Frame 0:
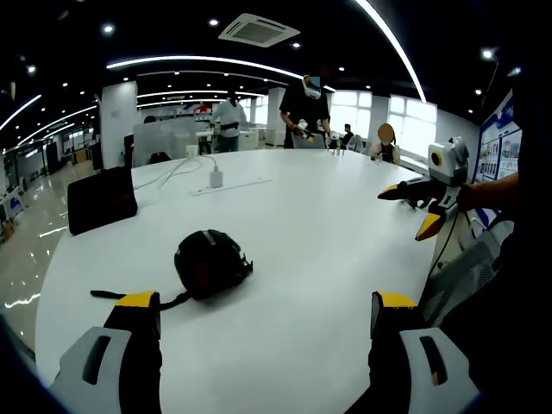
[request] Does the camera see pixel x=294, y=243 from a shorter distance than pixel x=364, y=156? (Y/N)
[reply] Y
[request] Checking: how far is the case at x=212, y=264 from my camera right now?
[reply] Maybe 0.6 ft.
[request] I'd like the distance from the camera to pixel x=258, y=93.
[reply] Depth: 18.4 ft.
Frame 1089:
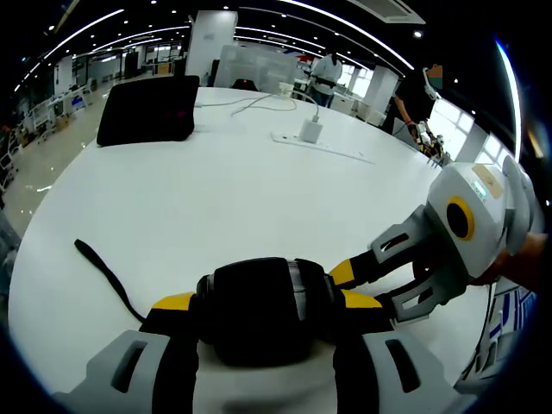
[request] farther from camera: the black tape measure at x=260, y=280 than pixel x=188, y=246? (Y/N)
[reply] N
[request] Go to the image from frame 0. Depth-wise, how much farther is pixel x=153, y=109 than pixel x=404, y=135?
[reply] Pixel x=153, y=109 is 3.4 ft farther back.
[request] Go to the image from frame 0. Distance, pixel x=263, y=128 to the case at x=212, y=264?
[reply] Just about 21.6 ft.
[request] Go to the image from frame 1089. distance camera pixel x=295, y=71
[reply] It's 2.8 ft away.
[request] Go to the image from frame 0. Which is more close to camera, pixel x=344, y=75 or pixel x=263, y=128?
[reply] Pixel x=344, y=75 is nearer.
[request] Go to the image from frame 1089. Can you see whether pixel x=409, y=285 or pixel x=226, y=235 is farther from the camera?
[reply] Pixel x=226, y=235 lies farther out.
